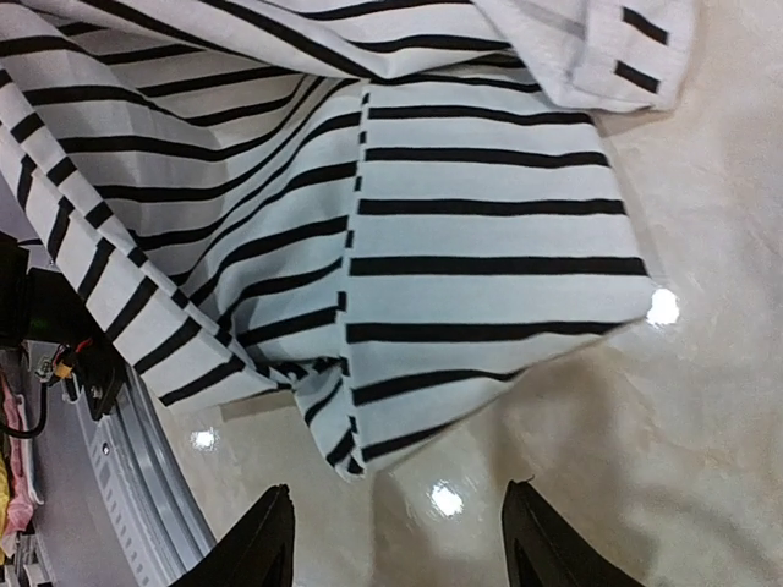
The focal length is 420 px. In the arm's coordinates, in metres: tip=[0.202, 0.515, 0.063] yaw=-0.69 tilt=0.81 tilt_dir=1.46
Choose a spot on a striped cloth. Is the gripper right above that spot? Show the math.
Striped cloth: pixel (333, 202)
Going straight down, the gripper lands at: (469, 469)
Offset right in the picture: about -0.027 m
Offset up in the picture: about 0.089 m
Picture right, in the arm's axes = (cos(yaw), sin(yaw)) = (cos(-0.69), sin(-0.69)) = (0.771, -0.637)
Picture up, in the arm's axes = (-sin(yaw), cos(yaw)) = (0.637, 0.771)
Move = offset right * picture right + offset up * picture up = -0.027 * (0.771, -0.637) + 0.089 * (0.637, 0.771) = (0.036, 0.086) m
New position = tip + move = (0.202, 0.515) + (0.036, 0.086) = (0.238, 0.601) m
Length of the move = sqrt(0.036^2 + 0.086^2) = 0.093 m
Lined up (within 0.02 m)? 0.093 >= 0.02, so no
